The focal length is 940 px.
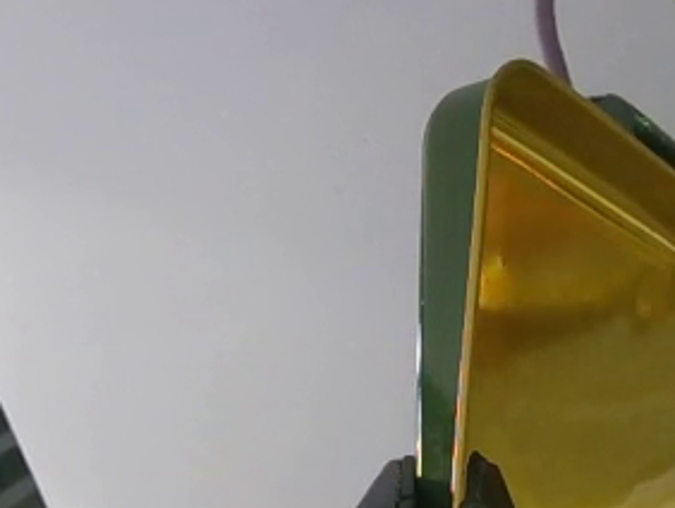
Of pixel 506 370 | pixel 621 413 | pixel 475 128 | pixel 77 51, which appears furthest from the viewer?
pixel 77 51

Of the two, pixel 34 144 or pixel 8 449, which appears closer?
pixel 34 144

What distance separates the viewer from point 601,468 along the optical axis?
179 mm

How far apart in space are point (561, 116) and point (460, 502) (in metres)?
0.078

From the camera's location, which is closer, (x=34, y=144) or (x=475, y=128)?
(x=475, y=128)

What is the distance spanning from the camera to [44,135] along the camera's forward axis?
0.948 metres

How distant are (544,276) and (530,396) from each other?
0.023m

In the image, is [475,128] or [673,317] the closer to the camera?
[475,128]

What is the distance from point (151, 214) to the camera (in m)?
0.935

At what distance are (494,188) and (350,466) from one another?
787 millimetres

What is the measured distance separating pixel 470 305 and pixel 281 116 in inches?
30.89

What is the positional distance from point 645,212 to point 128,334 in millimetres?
806

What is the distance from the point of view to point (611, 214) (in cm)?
19.3

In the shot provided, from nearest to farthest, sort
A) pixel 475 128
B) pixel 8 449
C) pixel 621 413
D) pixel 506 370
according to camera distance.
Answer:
pixel 475 128, pixel 506 370, pixel 621 413, pixel 8 449

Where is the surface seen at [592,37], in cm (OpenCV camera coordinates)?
(22.6, -19.1, 83.1)

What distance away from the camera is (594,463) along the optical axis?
0.582 feet

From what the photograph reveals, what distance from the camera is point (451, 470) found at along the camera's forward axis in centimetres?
12.1

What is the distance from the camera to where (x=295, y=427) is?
92.8cm

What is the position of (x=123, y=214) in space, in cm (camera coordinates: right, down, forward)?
(-19.9, -3.5, 94.1)

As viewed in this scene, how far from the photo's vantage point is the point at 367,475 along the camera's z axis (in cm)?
91.7

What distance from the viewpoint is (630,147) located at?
0.181 m

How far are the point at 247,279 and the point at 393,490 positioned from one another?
31.72 inches

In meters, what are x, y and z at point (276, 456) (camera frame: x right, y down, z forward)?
(-0.059, 0.201, 0.935)
